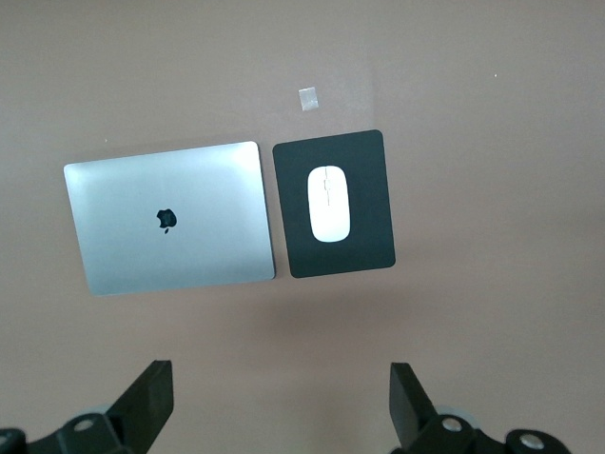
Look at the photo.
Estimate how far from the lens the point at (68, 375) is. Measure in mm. Around 636 millimetres.
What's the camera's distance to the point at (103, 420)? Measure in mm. Around 107 millimetres.
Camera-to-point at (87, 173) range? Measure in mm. Around 565 millimetres.
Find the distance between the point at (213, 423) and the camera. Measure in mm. Around 634 millimetres.
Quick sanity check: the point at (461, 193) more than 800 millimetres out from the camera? No.
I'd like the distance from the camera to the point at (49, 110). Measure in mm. Around 563 millimetres.
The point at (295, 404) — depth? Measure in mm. Around 618 millimetres.
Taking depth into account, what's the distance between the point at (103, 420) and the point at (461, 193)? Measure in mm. Around 540 millimetres.
